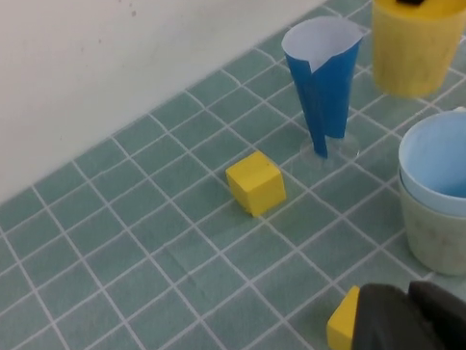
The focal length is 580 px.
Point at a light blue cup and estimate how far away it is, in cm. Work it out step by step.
Position in the image: (441, 149)
Edges: (440, 113), (440, 213)
Span in pixels = 213 - 113 = 100 px
Real span ≈ 7.1 cm
Depth = focal length · real span / span in pixels = 580 · 7.1 / 100 = 41.2 cm
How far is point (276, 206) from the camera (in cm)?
53.4
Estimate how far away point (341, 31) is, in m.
0.46
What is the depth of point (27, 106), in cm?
59.3
